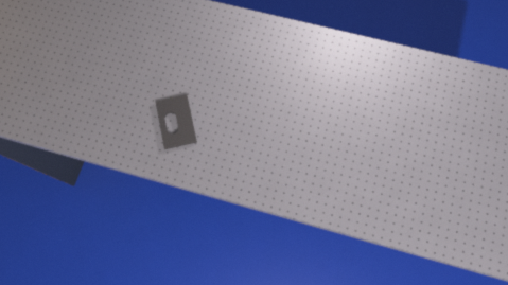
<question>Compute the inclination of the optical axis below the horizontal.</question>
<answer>72 degrees</answer>
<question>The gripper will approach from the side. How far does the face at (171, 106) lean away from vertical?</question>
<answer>88 degrees</answer>
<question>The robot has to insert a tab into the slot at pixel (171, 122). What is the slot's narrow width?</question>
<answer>3.0 cm</answer>
